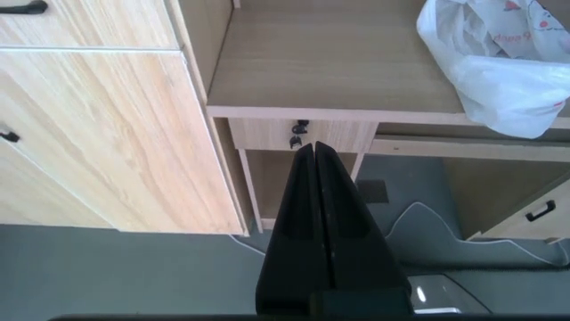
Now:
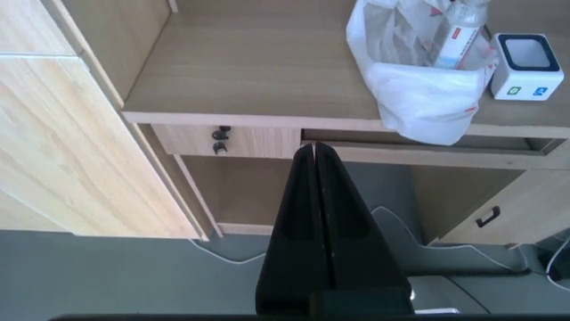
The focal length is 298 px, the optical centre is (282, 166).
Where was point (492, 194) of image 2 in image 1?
[549, 188]
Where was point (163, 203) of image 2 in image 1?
[218, 198]
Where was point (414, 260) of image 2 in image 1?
[454, 255]
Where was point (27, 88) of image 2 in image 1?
[118, 83]
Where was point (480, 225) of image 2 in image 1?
[530, 219]
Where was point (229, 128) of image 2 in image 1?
[307, 122]
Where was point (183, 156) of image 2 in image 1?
[247, 151]
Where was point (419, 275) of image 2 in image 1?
[461, 269]
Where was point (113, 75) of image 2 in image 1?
[201, 69]
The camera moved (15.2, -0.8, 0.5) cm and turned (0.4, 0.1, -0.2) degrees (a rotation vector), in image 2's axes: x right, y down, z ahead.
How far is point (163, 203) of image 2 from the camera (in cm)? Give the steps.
In image 1: (218, 198)
Lens distortion: small
Corrected for the turn = (218, 198) rotated by (-0.4, -0.1, 0.2) degrees = (217, 200)
Disparity in x = 217 - 163 = 54 px
Pixels from centre = 217 - 282 = -65 px
Depth = (focal length × move right - pixels from centre × move ahead) / disparity = (298 × 15.2 - (-65) × 0.5) / 54 = (4529.6 - (-32.5)) / 54 = 4562.1 / 54 = 84.5 cm
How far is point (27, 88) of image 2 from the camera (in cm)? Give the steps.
In image 1: (118, 83)
Lens distortion: small
Corrected for the turn = (118, 83) rotated by (-0.4, -0.1, 0.2) degrees = (118, 85)
Disparity in x = 118 - 27 = 91 px
Pixels from centre = 118 - 282 = -164 px
Depth = (focal length × move right - pixels from centre × move ahead) / disparity = (298 × 15.2 - (-164) × 0.5) / 91 = (4529.6 - (-82)) / 91 = 4611.6 / 91 = 50.7 cm
